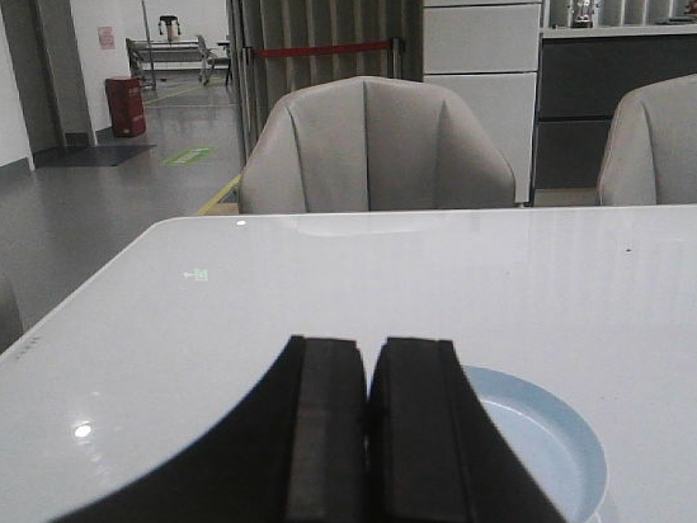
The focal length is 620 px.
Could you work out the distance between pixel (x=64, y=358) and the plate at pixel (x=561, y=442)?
Roughly 41.4 cm.
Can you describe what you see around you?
My dark gripper fingers are over a white table with a pale blue round dish on it, partly hidden behind them. Padded light grey-beige chairs stand on the far side of the table. Behind them are a curtain, white and dark cabinets, and a grey-floored hallway with a red bin.
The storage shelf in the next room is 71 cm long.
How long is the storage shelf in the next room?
71 cm
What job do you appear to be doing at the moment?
It isn't clear, but it may involve the round dish on the table, as my gripper is near it.
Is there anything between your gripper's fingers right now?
No, I can't see anything held between my dark gripper fingers.
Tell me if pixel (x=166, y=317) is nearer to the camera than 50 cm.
No.
